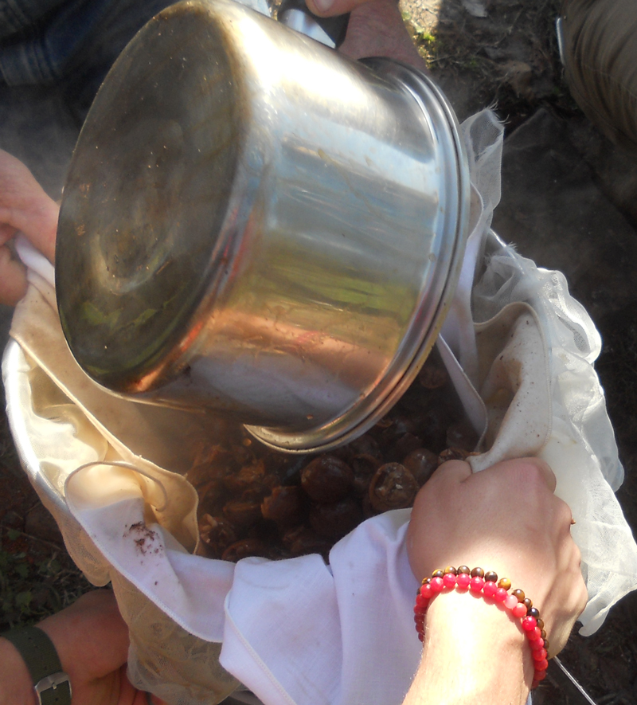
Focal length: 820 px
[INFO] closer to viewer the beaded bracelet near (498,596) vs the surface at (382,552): The beaded bracelet near (498,596)
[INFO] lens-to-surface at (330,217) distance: 17.8 in
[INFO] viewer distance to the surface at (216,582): 21.4 in
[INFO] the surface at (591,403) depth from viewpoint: 23.4 in
